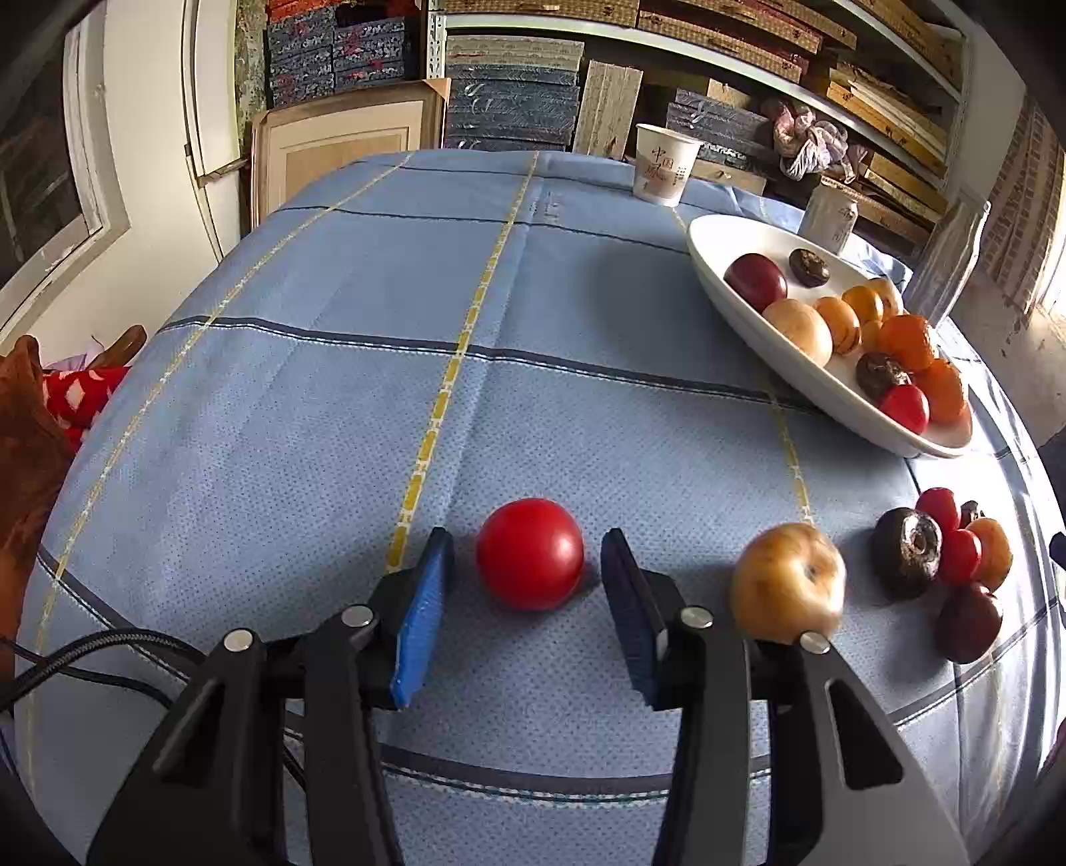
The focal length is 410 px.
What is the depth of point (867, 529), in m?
0.138
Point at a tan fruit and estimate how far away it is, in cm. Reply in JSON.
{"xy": [786, 590], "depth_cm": 9.4}
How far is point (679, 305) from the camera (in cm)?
23.0
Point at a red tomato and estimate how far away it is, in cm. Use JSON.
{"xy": [531, 548], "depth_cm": 10.6}
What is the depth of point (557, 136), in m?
0.987
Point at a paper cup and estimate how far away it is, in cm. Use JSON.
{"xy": [664, 151], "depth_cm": 32.0}
